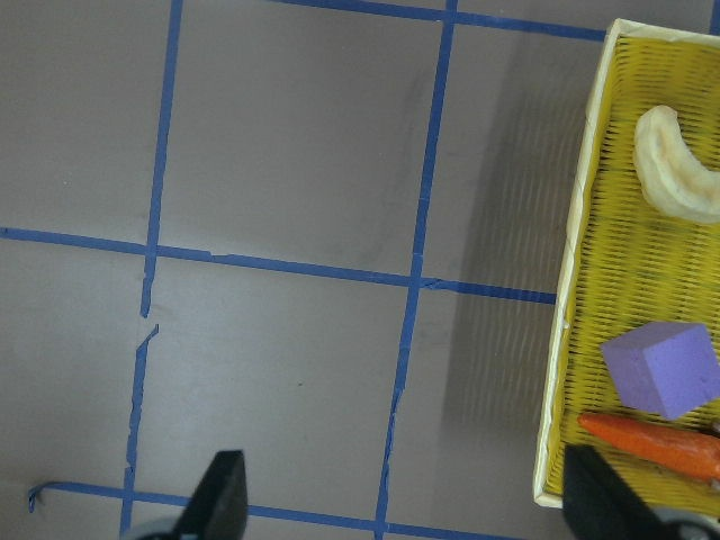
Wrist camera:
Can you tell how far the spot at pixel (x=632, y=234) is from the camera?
46.6 cm.
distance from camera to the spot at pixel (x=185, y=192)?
47.4 cm.
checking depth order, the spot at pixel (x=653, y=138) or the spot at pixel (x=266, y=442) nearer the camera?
The spot at pixel (x=653, y=138).
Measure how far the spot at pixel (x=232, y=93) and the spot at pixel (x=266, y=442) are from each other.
32.2 cm.
